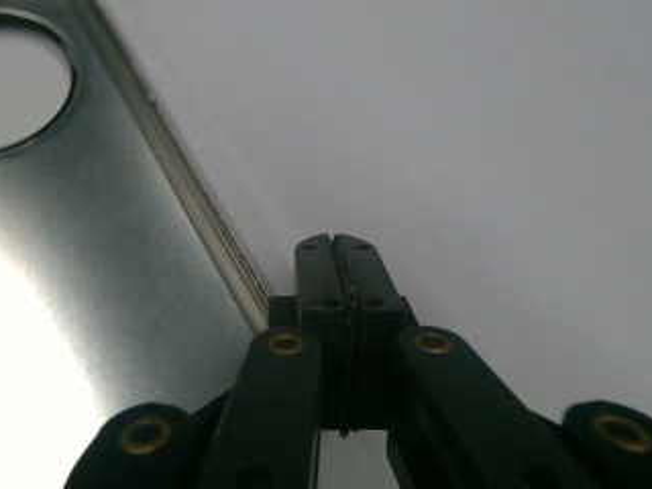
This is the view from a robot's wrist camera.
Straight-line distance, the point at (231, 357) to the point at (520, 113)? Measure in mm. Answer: Approximately 126mm.
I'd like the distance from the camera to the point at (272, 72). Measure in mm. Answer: Approximately 148mm.
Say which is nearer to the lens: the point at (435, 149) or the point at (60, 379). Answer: The point at (60, 379).
